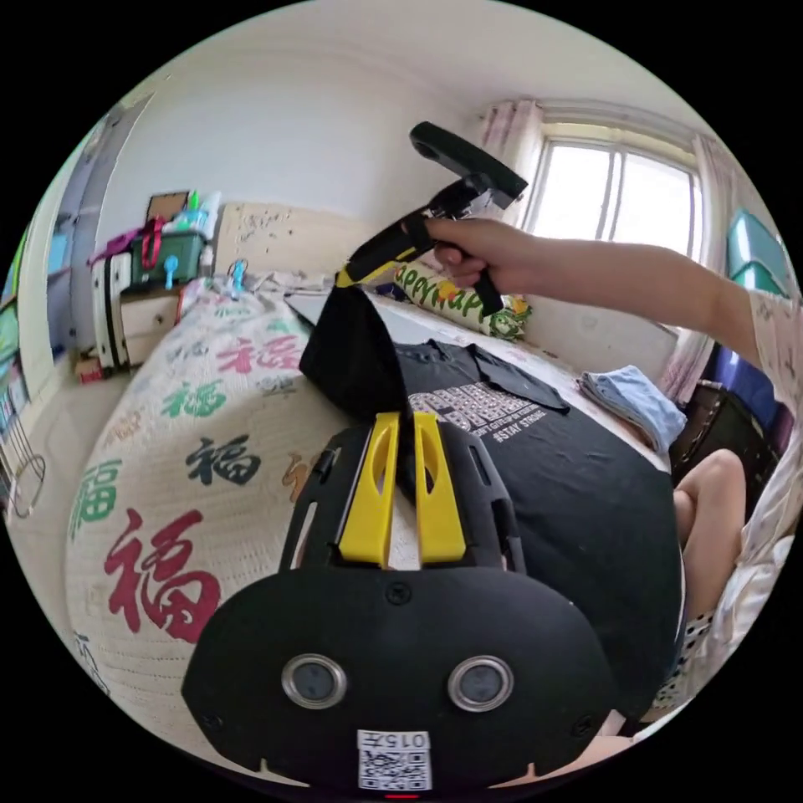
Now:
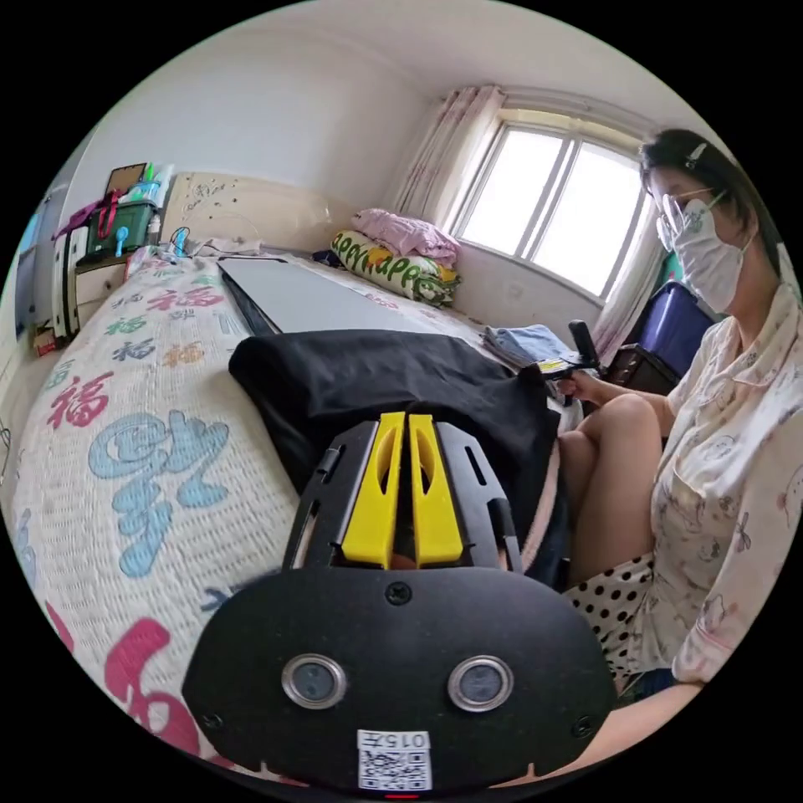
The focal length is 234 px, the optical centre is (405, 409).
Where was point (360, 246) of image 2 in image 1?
[427, 279]
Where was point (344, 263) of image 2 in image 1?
[410, 296]
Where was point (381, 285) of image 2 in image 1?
[453, 320]
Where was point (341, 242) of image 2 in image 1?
[406, 274]
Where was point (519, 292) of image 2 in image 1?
[593, 322]
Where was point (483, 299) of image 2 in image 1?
[557, 330]
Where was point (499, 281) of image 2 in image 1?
[572, 311]
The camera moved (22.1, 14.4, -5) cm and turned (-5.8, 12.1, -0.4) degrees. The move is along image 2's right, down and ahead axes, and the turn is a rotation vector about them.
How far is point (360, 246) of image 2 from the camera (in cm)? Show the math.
Match in image 1: (427, 279)
Lens distortion: too large to triangulate
Estimated depth: about 173.6 cm
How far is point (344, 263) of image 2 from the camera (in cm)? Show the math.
Match in image 1: (410, 296)
Lens distortion: too large to triangulate
Estimated depth: about 188.4 cm
